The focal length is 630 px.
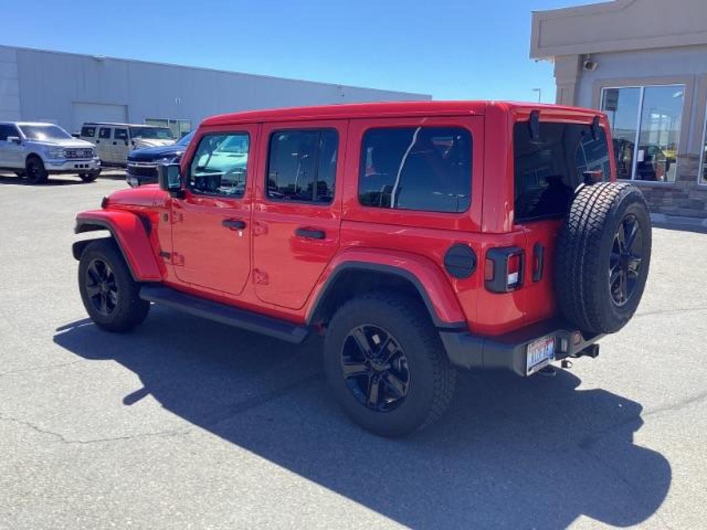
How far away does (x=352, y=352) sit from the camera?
12.8 ft

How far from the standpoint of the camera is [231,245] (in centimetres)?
455

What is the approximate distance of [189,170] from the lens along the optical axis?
4.98 metres

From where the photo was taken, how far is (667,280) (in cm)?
792

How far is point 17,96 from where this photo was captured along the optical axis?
2902cm

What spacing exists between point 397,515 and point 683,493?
4.79ft

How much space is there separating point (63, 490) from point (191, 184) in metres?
2.53

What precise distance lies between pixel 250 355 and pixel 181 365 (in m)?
0.55

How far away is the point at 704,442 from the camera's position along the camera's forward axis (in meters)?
3.72

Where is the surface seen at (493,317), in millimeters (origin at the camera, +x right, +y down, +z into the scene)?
(737, 275, 3320)

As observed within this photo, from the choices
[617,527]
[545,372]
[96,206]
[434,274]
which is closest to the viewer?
[617,527]

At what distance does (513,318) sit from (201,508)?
186 cm

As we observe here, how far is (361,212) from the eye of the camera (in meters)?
3.77

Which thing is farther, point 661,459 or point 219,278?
point 219,278

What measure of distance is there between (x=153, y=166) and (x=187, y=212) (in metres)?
11.3

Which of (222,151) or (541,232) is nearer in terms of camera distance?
(541,232)

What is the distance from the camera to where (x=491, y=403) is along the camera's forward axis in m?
4.26

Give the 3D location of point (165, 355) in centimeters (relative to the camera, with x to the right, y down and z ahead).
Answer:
(-152, 73, 512)

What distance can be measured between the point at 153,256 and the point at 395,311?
258 cm

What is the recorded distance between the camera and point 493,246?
3.24 m

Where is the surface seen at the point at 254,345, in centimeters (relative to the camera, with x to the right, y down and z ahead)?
(-85, 68, 538)

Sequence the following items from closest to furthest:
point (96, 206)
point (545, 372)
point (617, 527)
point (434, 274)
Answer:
point (617, 527) < point (434, 274) < point (545, 372) < point (96, 206)

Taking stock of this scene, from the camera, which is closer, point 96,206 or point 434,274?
point 434,274
